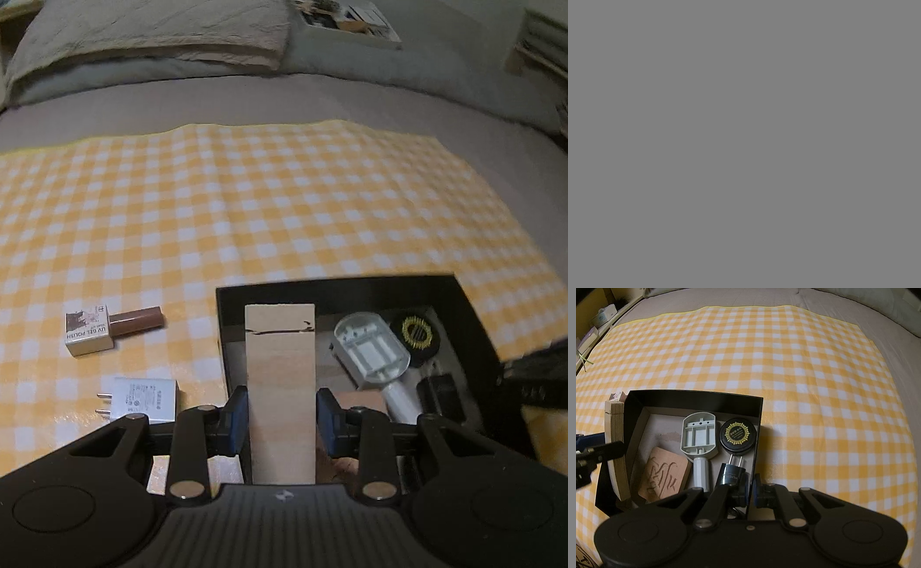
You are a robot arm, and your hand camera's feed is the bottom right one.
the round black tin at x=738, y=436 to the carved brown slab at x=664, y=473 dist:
0.110 metres
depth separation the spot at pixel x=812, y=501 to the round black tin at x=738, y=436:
0.137 metres
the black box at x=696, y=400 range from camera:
0.200 metres
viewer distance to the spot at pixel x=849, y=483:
0.202 metres
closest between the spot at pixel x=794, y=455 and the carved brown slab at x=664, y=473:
the carved brown slab at x=664, y=473
